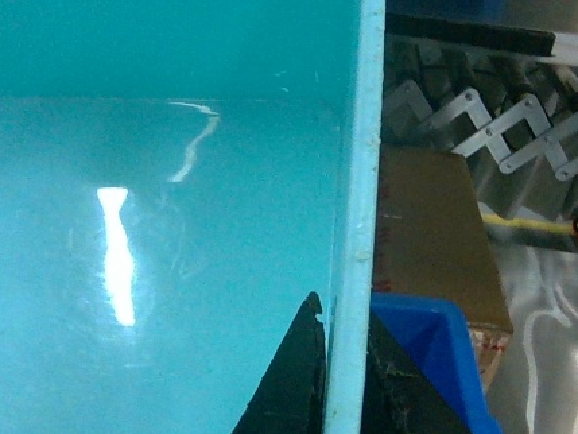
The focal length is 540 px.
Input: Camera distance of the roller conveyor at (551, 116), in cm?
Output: 109.8cm
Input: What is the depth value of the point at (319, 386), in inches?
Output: 3.2in
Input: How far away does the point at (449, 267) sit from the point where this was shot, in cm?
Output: 81.4cm
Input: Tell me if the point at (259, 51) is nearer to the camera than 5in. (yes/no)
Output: no
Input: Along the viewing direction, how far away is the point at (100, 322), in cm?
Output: 17.0cm
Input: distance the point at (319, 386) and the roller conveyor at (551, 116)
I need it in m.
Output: 1.177m
